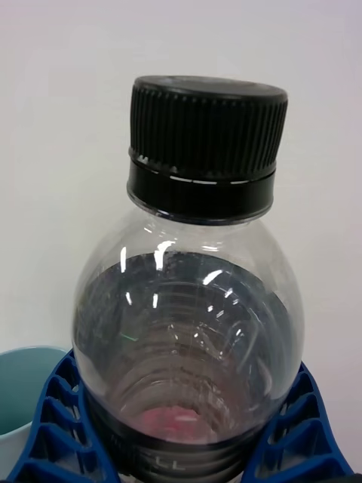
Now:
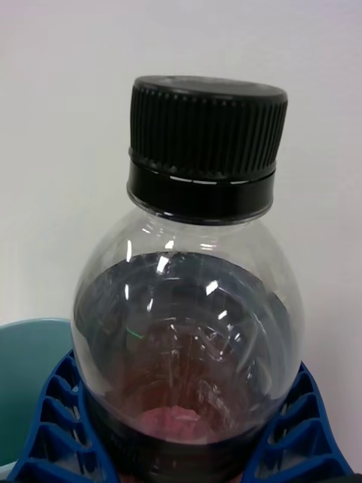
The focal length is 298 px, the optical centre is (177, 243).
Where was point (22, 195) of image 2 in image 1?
out of view
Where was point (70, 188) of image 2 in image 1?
[34, 246]
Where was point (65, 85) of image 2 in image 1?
[27, 179]
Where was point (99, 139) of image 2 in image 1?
[53, 212]
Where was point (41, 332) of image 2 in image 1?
[19, 358]
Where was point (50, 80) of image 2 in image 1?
[15, 175]
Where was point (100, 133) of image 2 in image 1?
[54, 209]
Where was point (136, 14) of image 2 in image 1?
[72, 142]
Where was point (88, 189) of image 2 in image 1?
[48, 246]
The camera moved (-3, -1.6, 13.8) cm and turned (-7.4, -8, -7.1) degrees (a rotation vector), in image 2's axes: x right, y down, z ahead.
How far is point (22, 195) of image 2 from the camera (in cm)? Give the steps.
In image 1: out of view, so can't triangulate
Depth ~ 38.3 cm
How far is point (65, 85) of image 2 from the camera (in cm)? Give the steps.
In image 1: (27, 179)
Lens distortion: small
Corrected for the turn = (27, 179) rotated by (7.4, 8, 7.1) degrees = (82, 127)
Shift in y = 127 - 85 = 42 px
Pixels from centre = 127 - 243 = -116 px
Depth = (focal length * move down - pixels from centre * move ahead) / shift = (298 * (-1.6) - (-116) * 13.8) / 42 = (-476.8 - (-1600.8)) / 42 = 1124 / 42 = 26.8 cm
